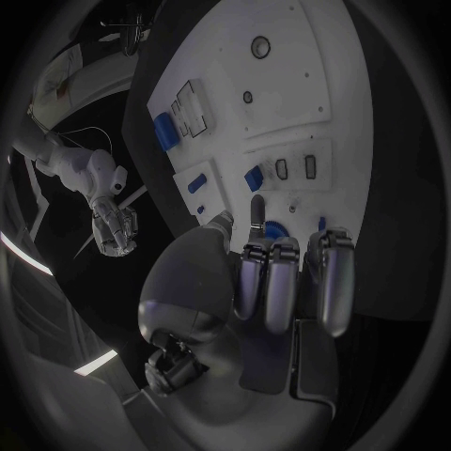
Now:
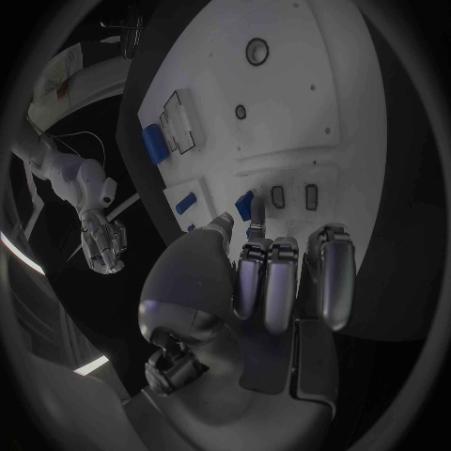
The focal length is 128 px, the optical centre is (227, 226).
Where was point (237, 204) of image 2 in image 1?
[246, 176]
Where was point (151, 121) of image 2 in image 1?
[162, 110]
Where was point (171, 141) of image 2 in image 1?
[182, 127]
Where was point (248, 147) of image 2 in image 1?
[254, 127]
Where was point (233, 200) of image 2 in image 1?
[241, 176]
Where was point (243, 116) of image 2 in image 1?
[250, 101]
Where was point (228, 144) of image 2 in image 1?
[237, 126]
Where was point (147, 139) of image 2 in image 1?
[159, 126]
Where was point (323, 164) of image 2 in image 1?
[319, 138]
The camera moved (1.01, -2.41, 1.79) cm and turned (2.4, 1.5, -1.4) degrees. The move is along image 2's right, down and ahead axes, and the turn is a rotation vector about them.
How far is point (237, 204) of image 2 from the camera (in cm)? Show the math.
Match in image 1: (246, 176)
Lens distortion: too large to triangulate
Depth by eye ≈ 14.2 cm
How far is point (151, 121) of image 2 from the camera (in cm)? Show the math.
Match in image 1: (162, 110)
Lens distortion: too large to triangulate
Depth by eye ≈ 19.4 cm
